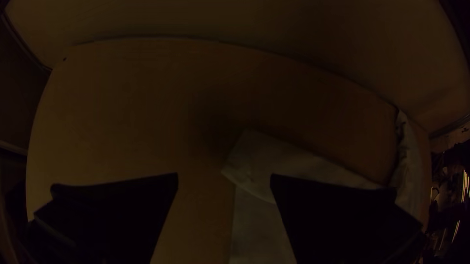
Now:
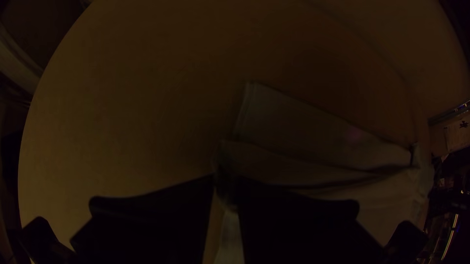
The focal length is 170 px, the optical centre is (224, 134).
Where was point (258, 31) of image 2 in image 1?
[232, 167]
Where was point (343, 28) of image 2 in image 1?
[348, 82]
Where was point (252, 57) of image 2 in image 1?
[223, 219]
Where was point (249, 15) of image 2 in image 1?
[219, 133]
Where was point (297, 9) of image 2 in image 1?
[291, 81]
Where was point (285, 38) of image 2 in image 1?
[269, 166]
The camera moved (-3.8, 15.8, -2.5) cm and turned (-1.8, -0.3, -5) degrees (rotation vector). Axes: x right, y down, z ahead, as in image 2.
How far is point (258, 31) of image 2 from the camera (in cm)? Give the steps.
Same point in image 1: (232, 167)
Lens distortion: too large to triangulate
Estimated depth ≈ 18.3 cm
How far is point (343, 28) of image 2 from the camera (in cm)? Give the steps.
Same point in image 1: (348, 82)
Lens distortion: too large to triangulate
Estimated depth ≈ 24.7 cm
